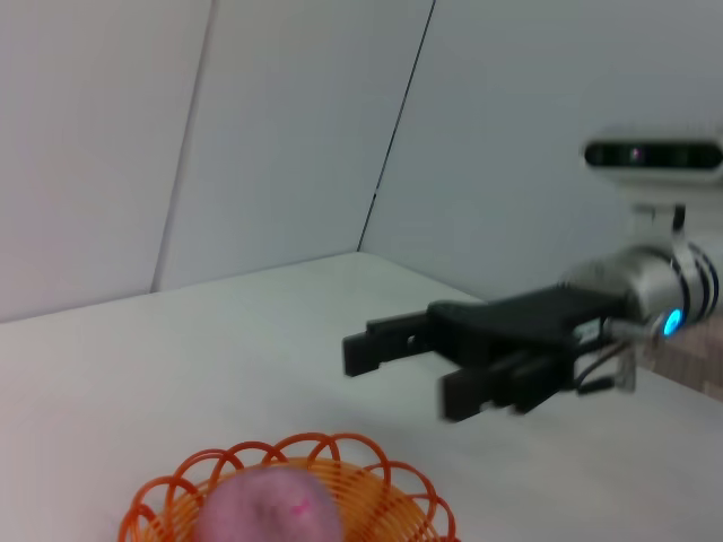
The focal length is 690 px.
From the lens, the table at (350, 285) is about 30 in away.
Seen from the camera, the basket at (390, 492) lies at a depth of 15 in.
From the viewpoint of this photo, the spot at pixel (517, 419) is 22 in away.
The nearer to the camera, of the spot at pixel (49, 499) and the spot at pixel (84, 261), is the spot at pixel (49, 499).
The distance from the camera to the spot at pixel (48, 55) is 17 in.
